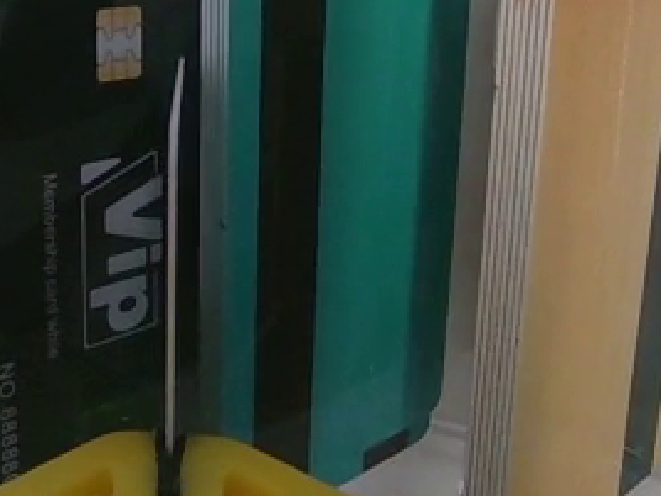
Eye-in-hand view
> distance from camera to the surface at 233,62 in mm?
approximately 119 millimetres
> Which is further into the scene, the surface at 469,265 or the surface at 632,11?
the surface at 469,265
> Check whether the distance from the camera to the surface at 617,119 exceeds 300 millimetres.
no
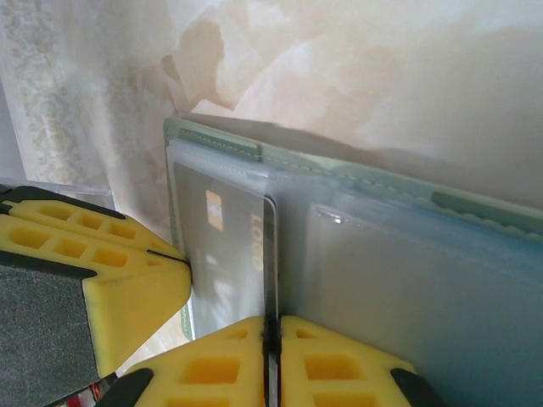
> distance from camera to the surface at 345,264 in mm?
approximately 75 millimetres
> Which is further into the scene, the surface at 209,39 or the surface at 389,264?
the surface at 209,39
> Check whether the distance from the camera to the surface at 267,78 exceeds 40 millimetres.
yes
